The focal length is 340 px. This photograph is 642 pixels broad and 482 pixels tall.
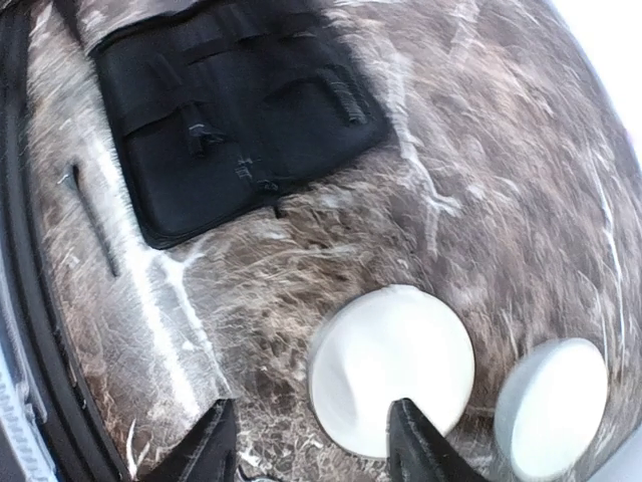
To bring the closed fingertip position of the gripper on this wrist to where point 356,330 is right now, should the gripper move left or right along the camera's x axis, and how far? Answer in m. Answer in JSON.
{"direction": "right", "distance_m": 0.026}

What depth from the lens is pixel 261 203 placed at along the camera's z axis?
10.17 inches

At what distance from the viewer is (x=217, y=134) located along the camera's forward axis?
0.26 meters

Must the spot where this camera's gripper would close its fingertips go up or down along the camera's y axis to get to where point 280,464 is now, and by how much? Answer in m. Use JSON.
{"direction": "down", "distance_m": 0.127}

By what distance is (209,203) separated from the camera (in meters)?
0.24

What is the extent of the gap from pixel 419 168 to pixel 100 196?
0.27 metres

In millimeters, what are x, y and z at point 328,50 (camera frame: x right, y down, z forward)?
(14, -158, 256)

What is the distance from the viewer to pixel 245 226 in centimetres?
26.1

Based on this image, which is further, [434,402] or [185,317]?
[185,317]

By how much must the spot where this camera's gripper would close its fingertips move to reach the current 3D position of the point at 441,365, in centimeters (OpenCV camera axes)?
(8.2, 2.6, 10.4)

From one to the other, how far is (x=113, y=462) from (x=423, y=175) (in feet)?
1.21

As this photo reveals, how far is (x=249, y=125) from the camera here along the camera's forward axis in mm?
262

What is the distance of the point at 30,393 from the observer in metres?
0.21

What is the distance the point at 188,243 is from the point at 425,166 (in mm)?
208

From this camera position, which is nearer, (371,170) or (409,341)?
(409,341)

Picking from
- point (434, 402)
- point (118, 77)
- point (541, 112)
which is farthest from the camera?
point (541, 112)

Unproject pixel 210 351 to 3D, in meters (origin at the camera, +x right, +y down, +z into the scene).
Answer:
(-0.077, 0.083, 0.245)

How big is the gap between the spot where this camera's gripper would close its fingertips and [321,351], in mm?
99

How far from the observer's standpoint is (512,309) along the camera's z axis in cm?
27.6

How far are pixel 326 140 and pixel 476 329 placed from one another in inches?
8.02

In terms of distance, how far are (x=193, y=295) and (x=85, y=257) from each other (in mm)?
101

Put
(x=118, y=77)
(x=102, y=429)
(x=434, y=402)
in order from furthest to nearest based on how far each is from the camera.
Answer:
(x=118, y=77)
(x=102, y=429)
(x=434, y=402)

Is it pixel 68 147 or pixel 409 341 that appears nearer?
pixel 409 341

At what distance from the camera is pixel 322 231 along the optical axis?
10.50 inches

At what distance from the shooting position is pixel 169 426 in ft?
0.76

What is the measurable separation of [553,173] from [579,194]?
0.05 meters

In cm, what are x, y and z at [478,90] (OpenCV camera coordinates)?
(17.3, -15.6, 30.4)
